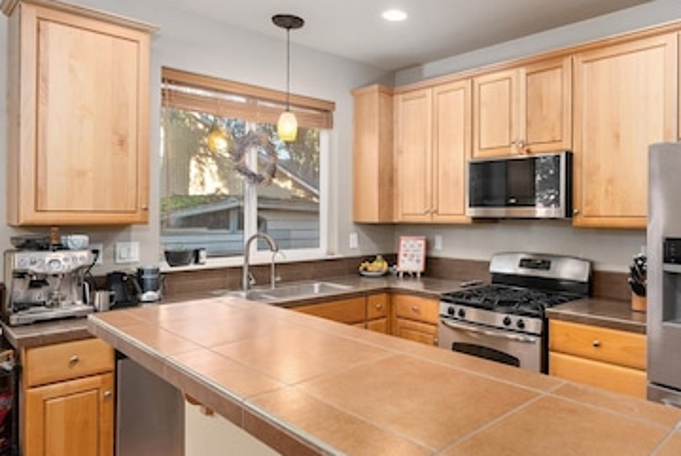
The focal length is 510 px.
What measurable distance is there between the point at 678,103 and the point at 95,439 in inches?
128

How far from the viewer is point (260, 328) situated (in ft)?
4.79

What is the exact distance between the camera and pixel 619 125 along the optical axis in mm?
2586

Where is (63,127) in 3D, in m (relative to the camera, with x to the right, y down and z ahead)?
(-1.28, -0.48, 2.71)

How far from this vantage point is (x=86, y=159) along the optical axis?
2778 mm

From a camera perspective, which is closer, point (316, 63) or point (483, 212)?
point (483, 212)

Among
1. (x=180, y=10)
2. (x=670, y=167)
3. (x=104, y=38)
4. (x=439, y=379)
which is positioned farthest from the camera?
(x=180, y=10)

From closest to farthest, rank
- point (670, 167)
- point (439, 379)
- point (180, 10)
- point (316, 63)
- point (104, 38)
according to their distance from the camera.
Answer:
point (439, 379), point (670, 167), point (104, 38), point (180, 10), point (316, 63)

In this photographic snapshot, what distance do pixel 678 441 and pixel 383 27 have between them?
3179 mm

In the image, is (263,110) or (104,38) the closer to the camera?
(104,38)

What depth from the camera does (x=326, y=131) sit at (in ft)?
13.6

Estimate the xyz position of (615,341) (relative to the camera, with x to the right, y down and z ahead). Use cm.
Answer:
(135, 56, 233)

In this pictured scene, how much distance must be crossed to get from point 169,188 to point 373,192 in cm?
142

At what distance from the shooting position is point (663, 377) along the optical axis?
2.05m

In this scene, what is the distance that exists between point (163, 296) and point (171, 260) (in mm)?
253

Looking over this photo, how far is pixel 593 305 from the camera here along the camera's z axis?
271 cm

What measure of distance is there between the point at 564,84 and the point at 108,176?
8.33ft

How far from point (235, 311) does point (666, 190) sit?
1.81 m

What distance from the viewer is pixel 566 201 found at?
2832mm

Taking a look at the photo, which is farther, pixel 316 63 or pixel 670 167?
pixel 316 63

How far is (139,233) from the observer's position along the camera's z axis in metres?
3.24

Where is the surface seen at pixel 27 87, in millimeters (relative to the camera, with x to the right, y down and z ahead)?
(-1388, -644, 2617)

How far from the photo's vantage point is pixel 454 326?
3010mm
